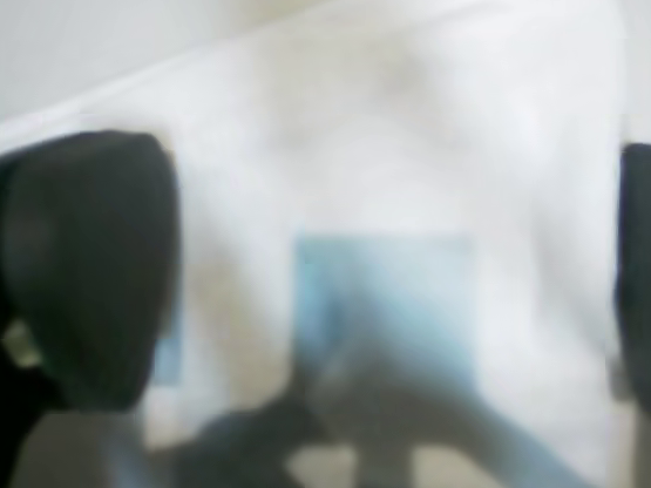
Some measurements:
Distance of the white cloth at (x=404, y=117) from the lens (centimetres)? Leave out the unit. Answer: 11.7
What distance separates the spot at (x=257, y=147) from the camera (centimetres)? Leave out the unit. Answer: 12.2
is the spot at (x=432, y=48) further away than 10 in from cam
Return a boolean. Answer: false
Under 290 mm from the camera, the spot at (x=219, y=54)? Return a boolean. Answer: true
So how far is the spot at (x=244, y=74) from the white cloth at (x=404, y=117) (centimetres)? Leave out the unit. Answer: 3.1
